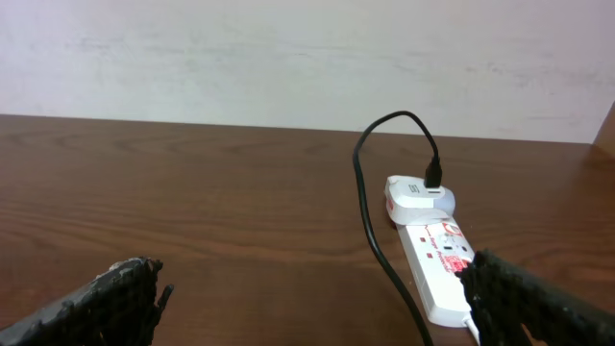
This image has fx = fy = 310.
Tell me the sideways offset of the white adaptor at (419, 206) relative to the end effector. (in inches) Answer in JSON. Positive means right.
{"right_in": 4.7}

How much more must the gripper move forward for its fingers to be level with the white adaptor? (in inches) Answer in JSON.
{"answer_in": 8.5}

